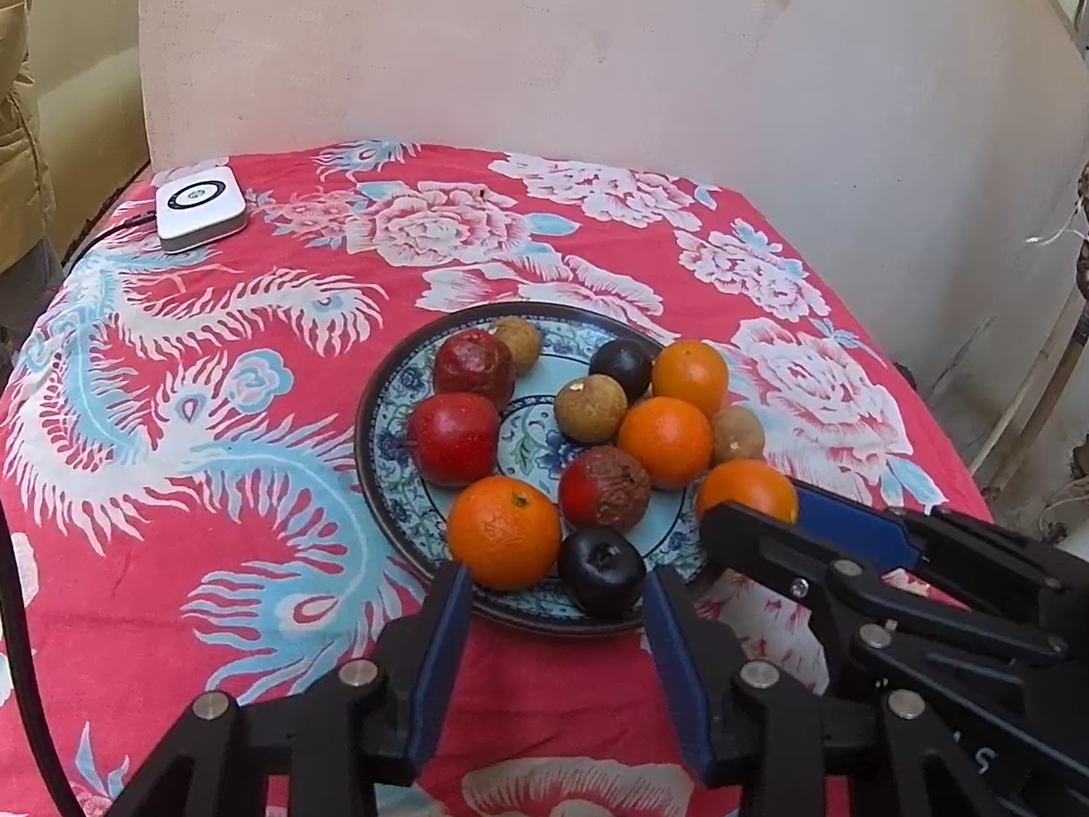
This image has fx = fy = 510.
Is the dark fruit at pixel column 599, row 566 thinner than 5 cm in width? Write 1 for yes and 0 for no.

1

I need the dark fruit at pixel column 599, row 566 at the blue-patterned plate at pixel column 411, row 510. Do I move it left or right in the picture?

left

